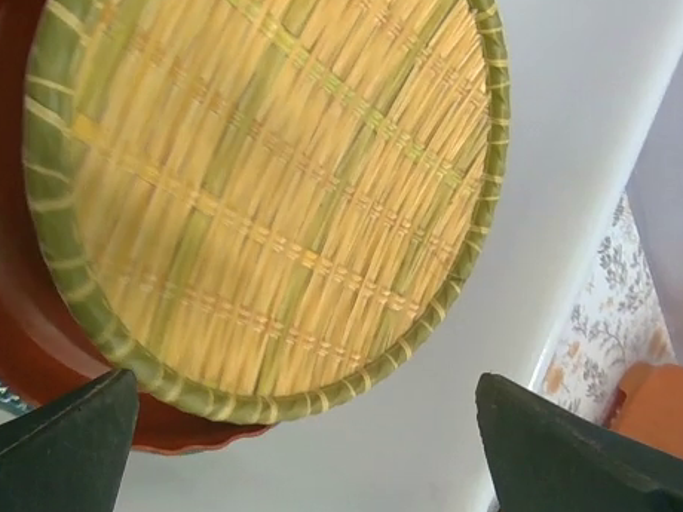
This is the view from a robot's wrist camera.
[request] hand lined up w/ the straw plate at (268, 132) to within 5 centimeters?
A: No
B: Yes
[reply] B
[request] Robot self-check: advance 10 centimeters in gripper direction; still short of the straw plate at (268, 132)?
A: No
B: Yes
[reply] A
